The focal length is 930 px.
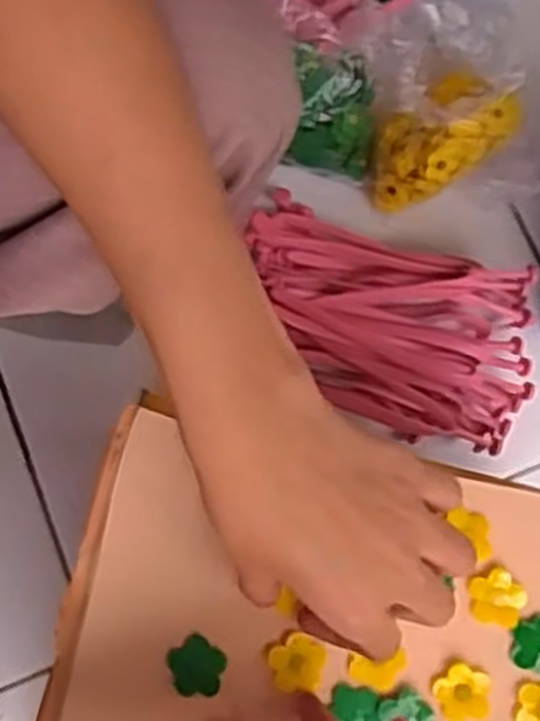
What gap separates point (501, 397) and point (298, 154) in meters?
0.216

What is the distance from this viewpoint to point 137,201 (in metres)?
0.280

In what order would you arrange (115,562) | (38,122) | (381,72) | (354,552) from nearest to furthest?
(38,122) < (354,552) < (115,562) < (381,72)

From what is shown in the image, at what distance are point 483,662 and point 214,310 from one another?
21.0 cm

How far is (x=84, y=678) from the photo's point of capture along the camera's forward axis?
385 mm

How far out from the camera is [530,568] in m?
0.426

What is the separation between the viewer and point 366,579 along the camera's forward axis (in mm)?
333

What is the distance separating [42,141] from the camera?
0.902 feet

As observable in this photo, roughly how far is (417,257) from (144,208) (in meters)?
0.399

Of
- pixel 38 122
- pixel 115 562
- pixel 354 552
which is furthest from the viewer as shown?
pixel 115 562

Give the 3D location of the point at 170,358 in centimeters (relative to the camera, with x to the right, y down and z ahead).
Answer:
(-3.2, -0.1, 29.3)

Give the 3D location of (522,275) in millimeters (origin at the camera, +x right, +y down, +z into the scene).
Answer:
(168, -59, 642)

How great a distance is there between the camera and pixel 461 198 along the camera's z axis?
69.2cm

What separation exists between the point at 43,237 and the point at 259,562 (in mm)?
144

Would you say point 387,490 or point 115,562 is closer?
point 387,490

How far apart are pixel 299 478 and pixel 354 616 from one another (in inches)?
2.31

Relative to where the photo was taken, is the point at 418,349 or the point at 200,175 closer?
the point at 200,175

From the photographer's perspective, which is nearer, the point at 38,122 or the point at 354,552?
the point at 38,122

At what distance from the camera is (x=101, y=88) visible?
0.879 feet

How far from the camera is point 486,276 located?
645 mm

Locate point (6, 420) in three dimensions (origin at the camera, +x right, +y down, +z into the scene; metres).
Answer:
(-0.182, 0.041, 0.631)

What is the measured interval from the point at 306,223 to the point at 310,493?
37.1 centimetres

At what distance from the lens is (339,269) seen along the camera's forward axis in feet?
2.137
